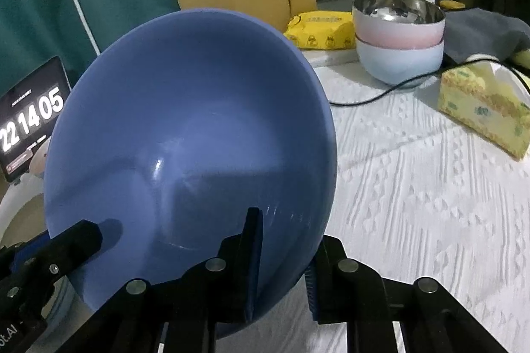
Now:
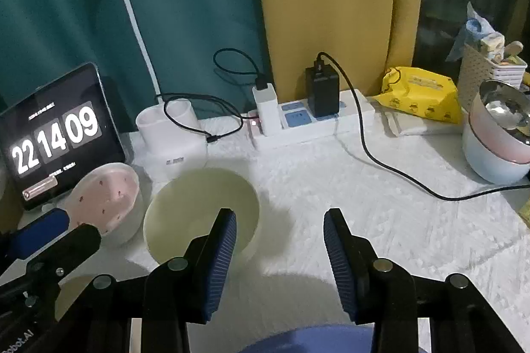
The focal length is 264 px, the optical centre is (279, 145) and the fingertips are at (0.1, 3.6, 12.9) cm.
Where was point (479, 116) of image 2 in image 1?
[359, 22]
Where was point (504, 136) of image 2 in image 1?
[383, 26]
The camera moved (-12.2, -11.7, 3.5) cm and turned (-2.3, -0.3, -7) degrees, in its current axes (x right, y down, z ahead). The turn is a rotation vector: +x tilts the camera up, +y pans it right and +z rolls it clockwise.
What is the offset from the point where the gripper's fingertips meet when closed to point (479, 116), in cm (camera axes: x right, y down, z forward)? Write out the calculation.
Same point in image 1: (359, 22)
Lens distortion: too large to triangulate
Estimated depth ≈ 24.0 cm
Right of the camera ≈ 23.3 cm
Down from the camera ≈ -3.4 cm
Offset = (right, down, depth) - fingertips = (23.3, -3.4, 24.0) - (0.1, 3.6, 12.9) = (23.2, -7.0, 11.1) cm
Would closing now pinch that exact spot? no
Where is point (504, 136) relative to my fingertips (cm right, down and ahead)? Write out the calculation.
Same point in image 1: (383, 26)
Lens distortion: too large to triangulate
Estimated depth ≈ 20.8 cm
Right of the camera ≈ 24.3 cm
Down from the camera ≈ -0.9 cm
Offset = (right, down, depth) - fingertips = (24.3, -0.9, 20.8) - (0.1, 3.6, 12.9) = (24.2, -4.5, 7.9) cm
Would closing now pinch that exact spot? no
